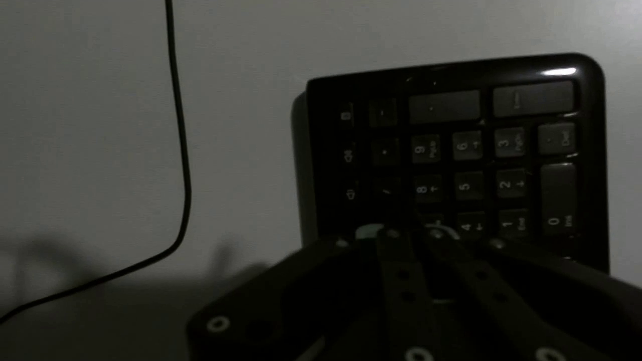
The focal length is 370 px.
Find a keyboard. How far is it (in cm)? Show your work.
Pixel: (446, 108)
Edge pixels: (313, 169), (605, 162)
Apparent span = √((605 - 313)² + (169 - 162)²) = 292 px
True span ≈ 13.5 cm
Distance from the camera = focal length × true span / apparent span = 370 × 13.5 / 292 = 17.1 cm
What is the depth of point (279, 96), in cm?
21.0
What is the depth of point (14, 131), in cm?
24.7
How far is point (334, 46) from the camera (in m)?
0.20
